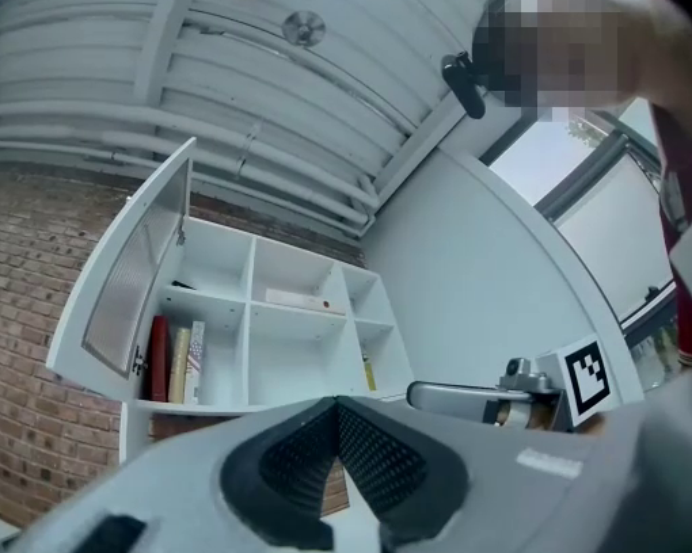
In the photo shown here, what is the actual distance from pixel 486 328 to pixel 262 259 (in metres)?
1.162

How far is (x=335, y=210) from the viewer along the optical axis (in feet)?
4.830

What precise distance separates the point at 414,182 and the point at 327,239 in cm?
84.5

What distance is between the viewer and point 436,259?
129.1 cm

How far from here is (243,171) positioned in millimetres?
1093

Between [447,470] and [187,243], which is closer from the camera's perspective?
[447,470]

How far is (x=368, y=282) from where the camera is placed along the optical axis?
117.8 centimetres

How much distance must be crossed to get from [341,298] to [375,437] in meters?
0.831

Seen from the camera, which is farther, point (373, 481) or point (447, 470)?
point (373, 481)

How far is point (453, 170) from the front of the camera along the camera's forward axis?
1296 millimetres

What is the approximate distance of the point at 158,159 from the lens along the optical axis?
883 mm

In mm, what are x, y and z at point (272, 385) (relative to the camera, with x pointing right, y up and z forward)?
(-286, -427, 697)

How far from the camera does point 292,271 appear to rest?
39.09 inches

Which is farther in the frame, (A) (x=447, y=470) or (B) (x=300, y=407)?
(B) (x=300, y=407)

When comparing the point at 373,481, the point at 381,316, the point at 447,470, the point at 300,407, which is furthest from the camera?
the point at 381,316

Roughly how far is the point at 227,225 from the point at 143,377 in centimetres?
99.9

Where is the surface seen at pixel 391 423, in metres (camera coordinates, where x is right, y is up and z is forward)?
(0.021, -0.064, 0.076)

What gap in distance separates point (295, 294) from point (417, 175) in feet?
4.708

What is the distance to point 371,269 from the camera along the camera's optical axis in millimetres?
1759

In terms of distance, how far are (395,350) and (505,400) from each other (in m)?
0.858

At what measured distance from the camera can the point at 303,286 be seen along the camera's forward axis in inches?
42.78

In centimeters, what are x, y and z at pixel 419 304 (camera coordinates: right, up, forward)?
(48.8, -17.7, 131.1)

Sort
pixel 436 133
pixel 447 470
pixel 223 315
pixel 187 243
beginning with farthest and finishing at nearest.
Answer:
pixel 436 133 → pixel 187 243 → pixel 223 315 → pixel 447 470
